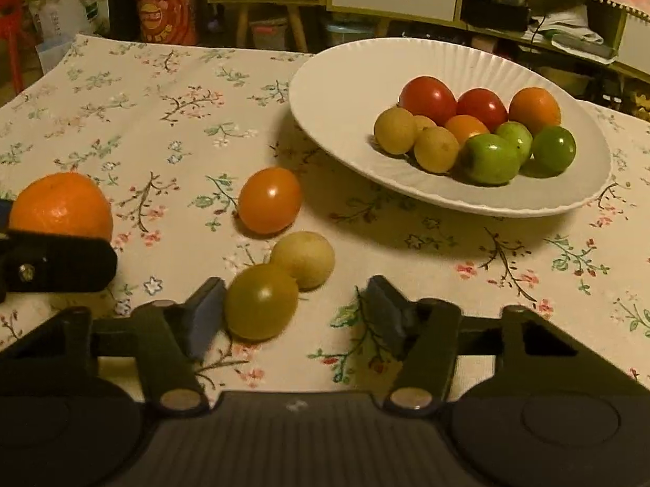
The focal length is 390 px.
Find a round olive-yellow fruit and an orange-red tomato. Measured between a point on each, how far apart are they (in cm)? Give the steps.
Round olive-yellow fruit: pixel (305, 254), depth ≈ 16.0 cm
Orange-red tomato: pixel (270, 194), depth ≈ 18.5 cm
Gap across the image ≈ 2.9 cm
Depth gap = 18.5 − 16.0 = 2.5 cm
Total distance = √(gap across the image² + depth gap²) = √(2.9² + 2.5²) = 3.8 cm
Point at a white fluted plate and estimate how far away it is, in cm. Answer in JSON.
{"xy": [343, 88], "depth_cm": 25.8}
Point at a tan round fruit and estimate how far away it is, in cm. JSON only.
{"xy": [436, 147], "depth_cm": 19.5}
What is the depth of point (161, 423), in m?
0.048
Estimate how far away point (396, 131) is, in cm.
20.2
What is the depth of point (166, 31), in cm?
125.7
